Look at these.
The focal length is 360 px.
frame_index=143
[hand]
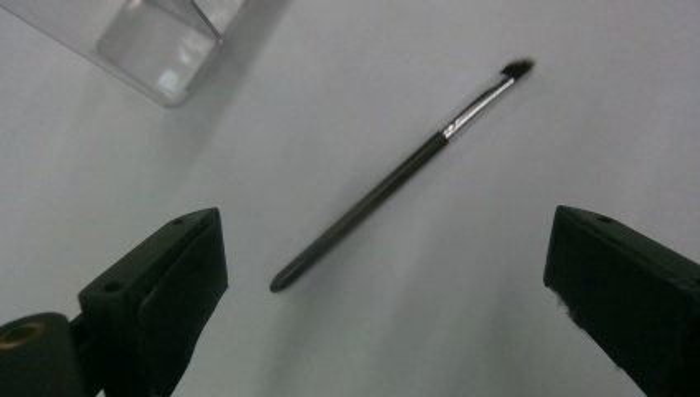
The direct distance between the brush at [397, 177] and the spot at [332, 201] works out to 3.1 centimetres.
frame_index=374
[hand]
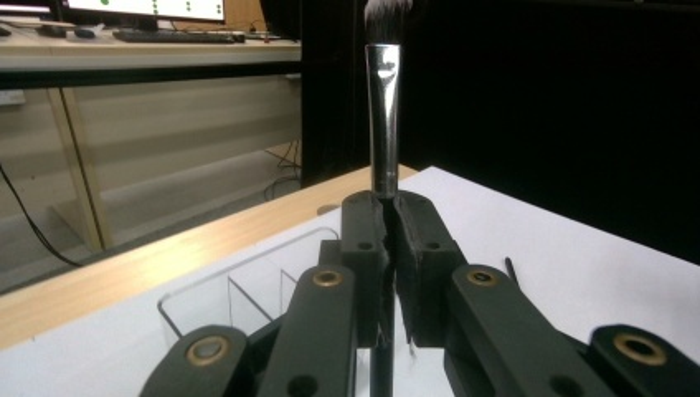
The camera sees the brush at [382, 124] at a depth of 9.6 centimetres.
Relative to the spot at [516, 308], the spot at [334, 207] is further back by 48.7 centimetres.
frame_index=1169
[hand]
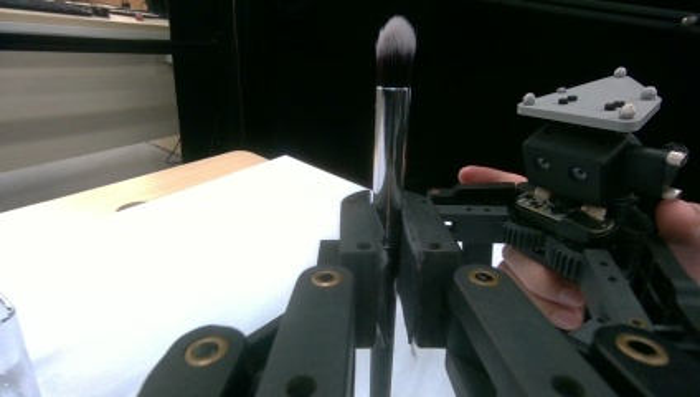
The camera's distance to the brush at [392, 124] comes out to 8.8 centimetres.
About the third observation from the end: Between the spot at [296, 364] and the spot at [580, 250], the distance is 12.5 centimetres.
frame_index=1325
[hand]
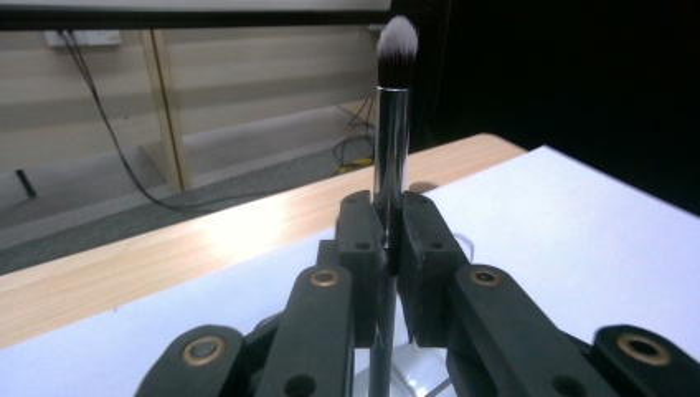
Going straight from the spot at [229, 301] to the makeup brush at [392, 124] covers 23.2 centimetres.
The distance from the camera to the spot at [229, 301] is 27.1 centimetres.
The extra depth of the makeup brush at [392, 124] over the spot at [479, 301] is 2.3 centimetres.
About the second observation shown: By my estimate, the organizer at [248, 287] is 23.5 centimetres from the camera.
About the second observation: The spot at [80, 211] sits 127.9 centimetres from the camera.
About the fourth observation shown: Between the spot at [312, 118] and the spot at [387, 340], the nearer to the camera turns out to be the spot at [387, 340].
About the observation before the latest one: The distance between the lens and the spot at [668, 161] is 15.3 centimetres.
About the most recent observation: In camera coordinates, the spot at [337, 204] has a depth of 42.1 centimetres.
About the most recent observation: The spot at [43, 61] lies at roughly 96.8 centimetres from the camera.
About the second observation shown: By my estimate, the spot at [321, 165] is 157.5 centimetres from the camera.
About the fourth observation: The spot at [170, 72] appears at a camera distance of 119.8 centimetres.
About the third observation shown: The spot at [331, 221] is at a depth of 45.1 centimetres.
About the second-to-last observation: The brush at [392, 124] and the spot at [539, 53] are 100.1 centimetres apart.
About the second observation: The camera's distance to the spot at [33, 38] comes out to 107.8 centimetres.
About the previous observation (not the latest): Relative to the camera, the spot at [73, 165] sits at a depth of 160.4 centimetres.
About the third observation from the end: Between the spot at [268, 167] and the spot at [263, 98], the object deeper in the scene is the spot at [268, 167].
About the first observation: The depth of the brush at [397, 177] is 16.4 centimetres.
